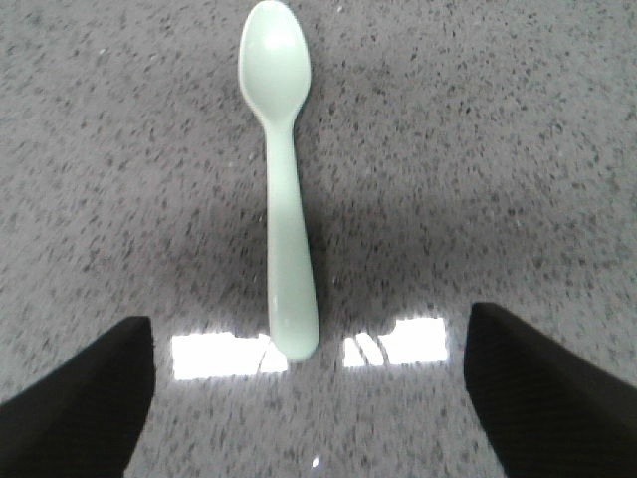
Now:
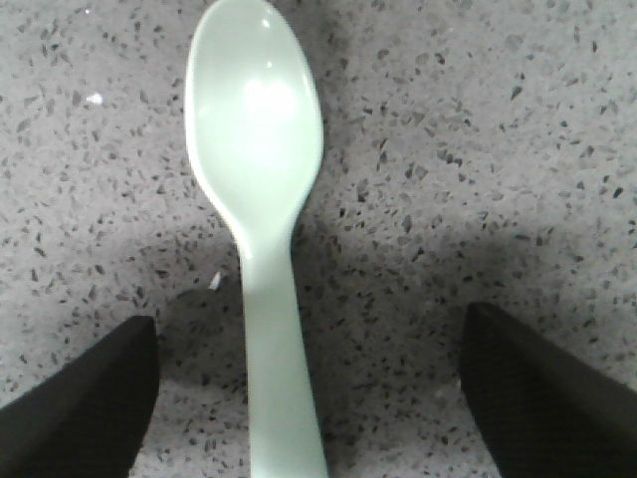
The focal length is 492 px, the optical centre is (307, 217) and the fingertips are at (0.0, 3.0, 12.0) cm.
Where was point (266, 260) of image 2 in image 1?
[279, 136]
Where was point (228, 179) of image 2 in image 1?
[259, 91]
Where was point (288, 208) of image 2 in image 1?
[292, 108]
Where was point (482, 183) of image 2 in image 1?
[396, 105]
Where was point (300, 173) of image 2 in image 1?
[298, 88]
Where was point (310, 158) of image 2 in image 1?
[303, 79]
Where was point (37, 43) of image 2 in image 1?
[158, 25]
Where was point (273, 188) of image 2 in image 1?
[284, 97]
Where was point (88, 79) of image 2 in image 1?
[184, 45]
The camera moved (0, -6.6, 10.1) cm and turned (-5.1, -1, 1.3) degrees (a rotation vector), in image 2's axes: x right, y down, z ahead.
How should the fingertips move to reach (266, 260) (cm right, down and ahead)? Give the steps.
In image 1: (279, 136)
Lens distortion: small
Corrected for the turn = (279, 136) rotated by (5.1, 1, -1.3) degrees = (285, 91)
Disparity in y = 91 − 260 = -169 px
Pixels from centre = 91 − 217 = -126 px
Depth = (focal length × move down − pixels from centre × move ahead) ÷ disparity = (492 × (-6.6) − (-126) × 10.1) ÷ (-169) = (-3247.2 − (-1272.6)) ÷ (-169) = -1974.6 ÷ (-169) = 11.7 cm
Right of the camera = (x − centre x) × depth ÷ focal length = (266 − 307) × 11.7 ÷ 492 = -1.0 cm
Down from the camera = (y − centre y) × depth ÷ focal length = (260 − 217) × 11.7 ÷ 492 = 1.0 cm
From the fingertips = (right, down, depth) − fingertips = (-1.0, 1.0, 11.7) − (0.0, 3.0, 12.0) = (-1.0, -2.0, -0.3) cm
Would the fingertips close on that exact spot? no
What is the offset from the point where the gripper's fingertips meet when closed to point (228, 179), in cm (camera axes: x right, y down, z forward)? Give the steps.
In image 1: (259, 91)
Lens distortion: small
Corrected for the turn = (259, 91) rotated by (5.1, 1, -1.3) degrees = (263, 44)
Disparity in y = 44 − 179 = -135 px
Pixels from centre = 44 − 217 = -173 px
Depth = (focal length × move down − pixels from centre × move ahead) ÷ disparity = (492 × (-6.6) − (-173) × 10.1) ÷ (-135) = (-3247.2 − (-1747.3)) ÷ (-135) = -1499.9 ÷ (-135) = 11.1 cm
Right of the camera = (x − centre x) × depth ÷ focal length = (228 − 307) × 11.1 ÷ 492 = -1.8 cm
Down from the camera = (y − centre y) × depth ÷ focal length = (179 − 217) × 11.1 ÷ 492 = -0.9 cm
From the fingertips = (right, down, depth) − fingertips = (-1.8, -0.9, 11.1) − (0.0, 3.0, 12.0) = (-1.8, -3.9, -0.9) cm
Would the fingertips close on that exact spot? no
